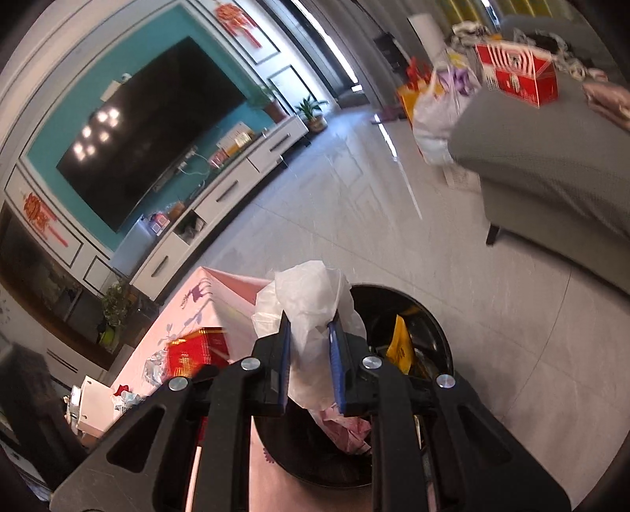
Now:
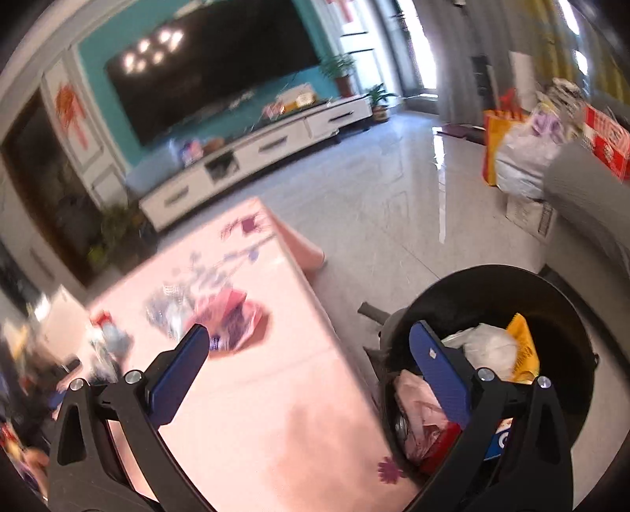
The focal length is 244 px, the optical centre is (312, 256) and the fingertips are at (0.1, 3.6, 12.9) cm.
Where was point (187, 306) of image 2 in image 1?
[164, 367]
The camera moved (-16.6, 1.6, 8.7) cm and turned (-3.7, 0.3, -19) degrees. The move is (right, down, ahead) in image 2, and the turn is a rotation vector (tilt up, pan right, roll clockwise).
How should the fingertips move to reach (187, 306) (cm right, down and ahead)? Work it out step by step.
Same point in image 1: (164, 367)
Lens distortion: too large to triangulate
Estimated depth ≈ 28.1 cm
Right of the camera ≈ -16.2 cm
Down from the camera ≈ 6.4 cm
Offset = (right, down, depth) − fingertips = (-16.2, 6.4, 28.1) − (0.1, 3.6, 12.9) = (-16.3, 2.8, 15.2) cm
Between the fingers? no
